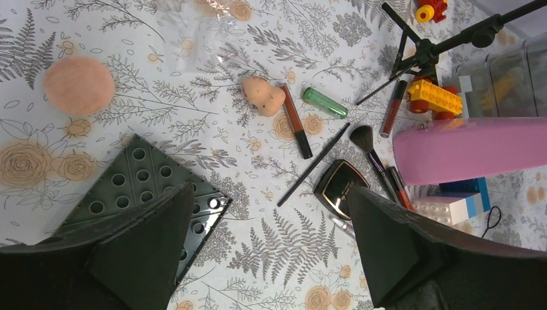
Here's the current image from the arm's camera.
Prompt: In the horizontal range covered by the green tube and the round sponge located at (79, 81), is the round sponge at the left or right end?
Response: left

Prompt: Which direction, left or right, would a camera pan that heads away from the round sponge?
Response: right

